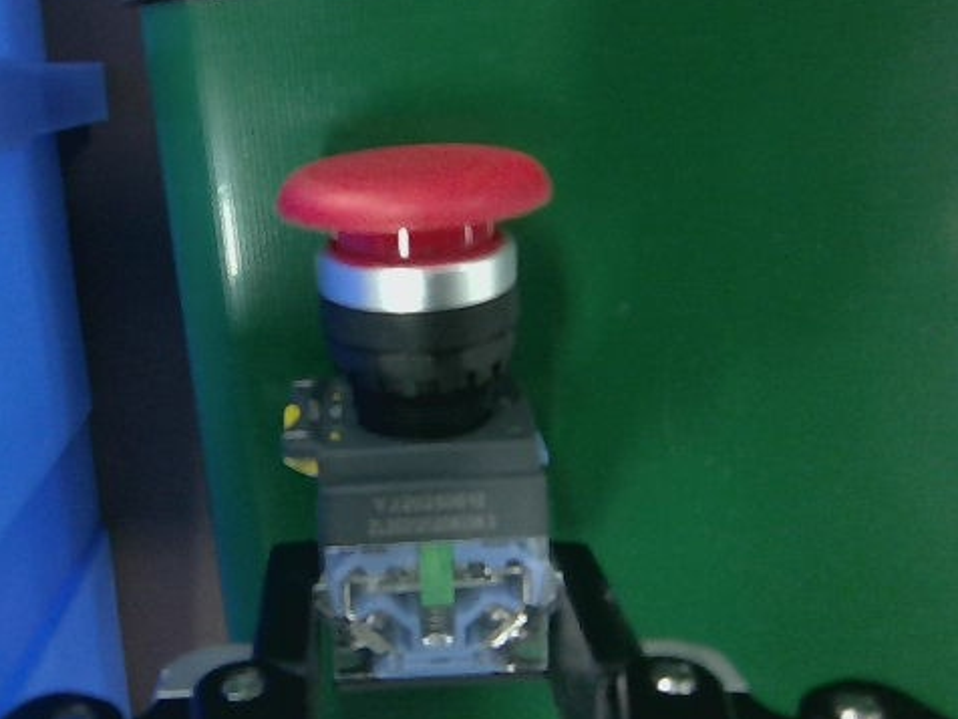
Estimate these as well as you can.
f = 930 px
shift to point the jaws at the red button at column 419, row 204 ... 4 mm to the left; 69 mm up.
